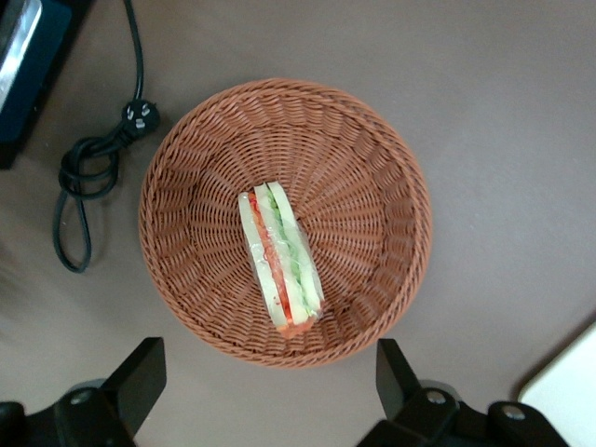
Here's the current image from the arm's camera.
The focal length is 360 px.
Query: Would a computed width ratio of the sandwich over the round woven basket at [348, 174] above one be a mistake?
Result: yes
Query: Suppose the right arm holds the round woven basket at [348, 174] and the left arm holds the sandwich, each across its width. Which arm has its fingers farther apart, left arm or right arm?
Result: right arm
